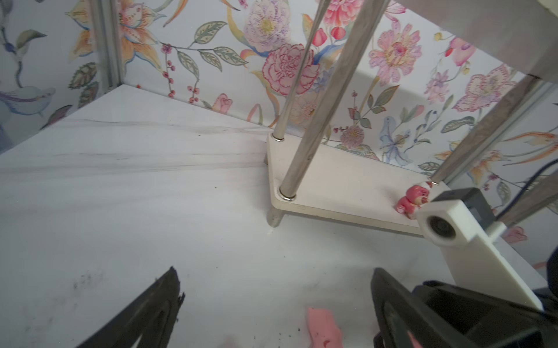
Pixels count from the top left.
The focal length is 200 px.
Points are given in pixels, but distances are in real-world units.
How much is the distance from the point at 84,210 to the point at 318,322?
Roughly 31.0 centimeters.
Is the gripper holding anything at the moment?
No, nothing that can be seen
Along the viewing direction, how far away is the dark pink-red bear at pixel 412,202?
Roughly 35.0 centimeters.
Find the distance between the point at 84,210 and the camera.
Roughly 24.5 centimeters.
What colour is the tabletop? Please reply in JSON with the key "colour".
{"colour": "white"}
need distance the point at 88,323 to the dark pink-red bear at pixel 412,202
Roughly 45.3 centimeters.
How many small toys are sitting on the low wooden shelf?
There is one small toy on the shelf.
